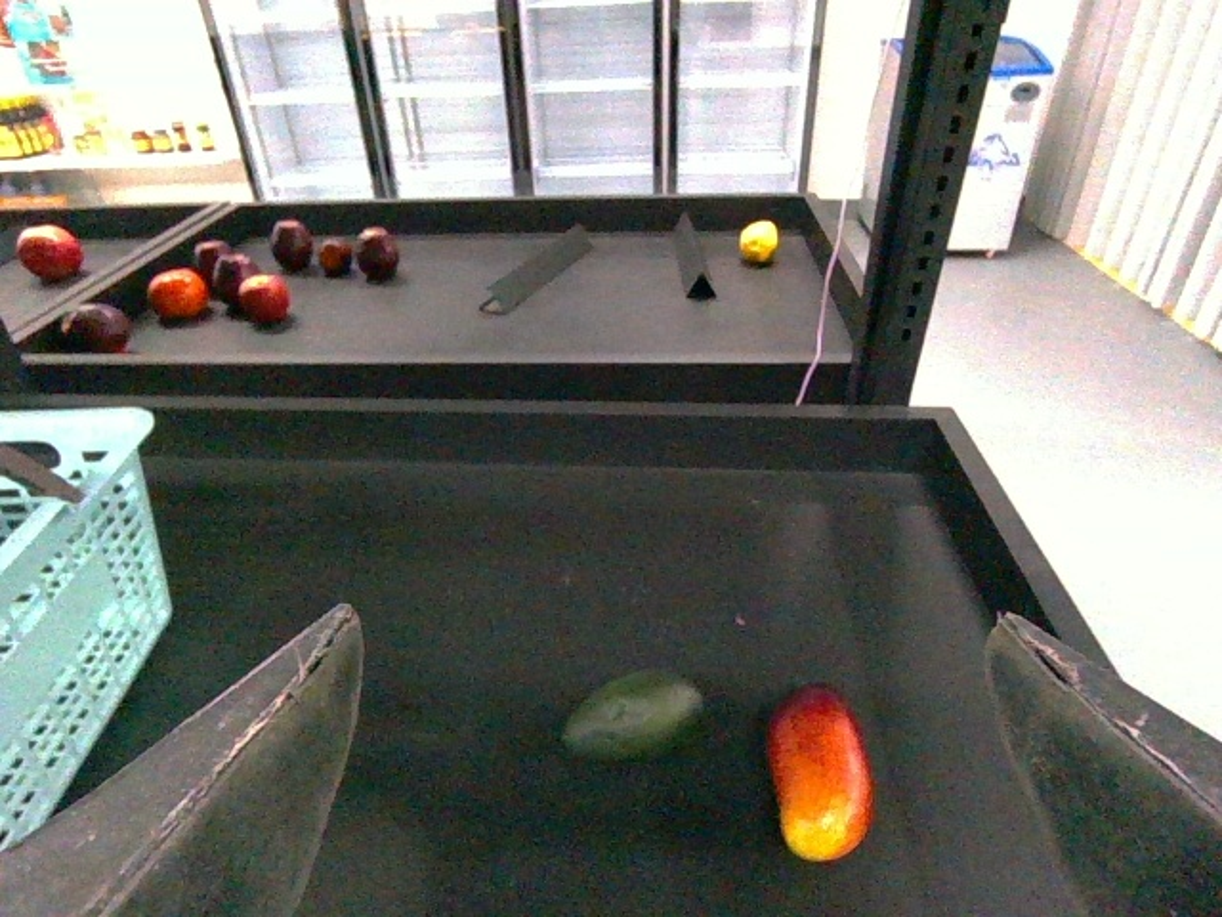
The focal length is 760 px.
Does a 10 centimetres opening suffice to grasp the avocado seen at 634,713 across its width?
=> yes
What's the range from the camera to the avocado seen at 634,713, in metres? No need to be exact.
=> In this image, the depth of the avocado seen at 634,713 is roughly 0.51 metres.
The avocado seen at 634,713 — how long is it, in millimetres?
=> The real-world length of the avocado seen at 634,713 comes to approximately 89 millimetres.
